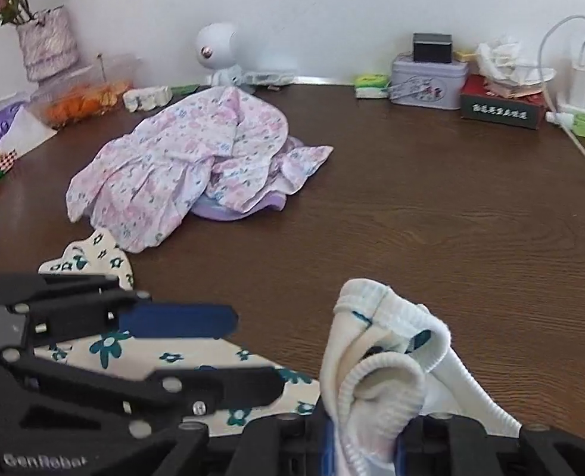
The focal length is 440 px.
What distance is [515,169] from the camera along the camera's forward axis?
0.44 m

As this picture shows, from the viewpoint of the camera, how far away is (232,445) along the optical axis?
0.09 metres

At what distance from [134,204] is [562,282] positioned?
0.40 metres

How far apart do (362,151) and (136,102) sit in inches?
19.22

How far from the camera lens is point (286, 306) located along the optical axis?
33.4 centimetres

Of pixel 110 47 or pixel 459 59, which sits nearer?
pixel 459 59

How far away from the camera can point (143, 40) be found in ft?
2.76

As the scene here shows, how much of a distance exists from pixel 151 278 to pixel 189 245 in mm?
51

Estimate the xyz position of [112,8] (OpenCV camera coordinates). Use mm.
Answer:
(-405, -500, 821)

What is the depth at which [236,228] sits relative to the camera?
42.4cm

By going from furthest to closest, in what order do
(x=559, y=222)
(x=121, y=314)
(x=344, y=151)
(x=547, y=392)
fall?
(x=344, y=151) > (x=559, y=222) > (x=547, y=392) > (x=121, y=314)

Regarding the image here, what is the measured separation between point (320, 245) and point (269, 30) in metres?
0.50

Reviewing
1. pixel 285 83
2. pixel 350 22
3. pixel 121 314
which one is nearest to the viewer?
pixel 121 314

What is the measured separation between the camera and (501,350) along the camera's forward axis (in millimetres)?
269

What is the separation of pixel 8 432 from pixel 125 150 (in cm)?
43.7

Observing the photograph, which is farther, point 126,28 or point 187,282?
point 126,28

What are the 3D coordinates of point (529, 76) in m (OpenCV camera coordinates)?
(0.302, -0.225, 0.503)

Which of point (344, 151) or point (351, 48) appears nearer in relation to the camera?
point (344, 151)

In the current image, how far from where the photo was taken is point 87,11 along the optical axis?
85.2cm

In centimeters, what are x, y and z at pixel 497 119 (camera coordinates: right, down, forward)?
(26.5, -16.5, 53.3)

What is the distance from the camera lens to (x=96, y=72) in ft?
2.70

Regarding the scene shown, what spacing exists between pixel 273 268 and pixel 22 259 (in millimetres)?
318

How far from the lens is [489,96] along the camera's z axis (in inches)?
20.89
